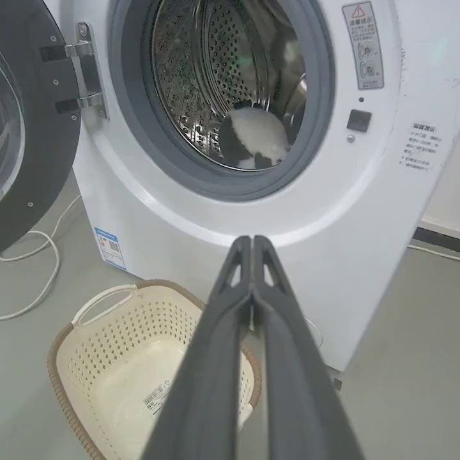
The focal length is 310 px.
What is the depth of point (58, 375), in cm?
44.3
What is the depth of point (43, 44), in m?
0.416
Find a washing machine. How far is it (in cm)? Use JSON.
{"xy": [244, 117], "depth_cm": 65.6}
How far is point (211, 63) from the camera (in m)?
0.682
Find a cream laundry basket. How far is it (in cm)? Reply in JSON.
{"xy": [116, 352], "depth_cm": 59.3}
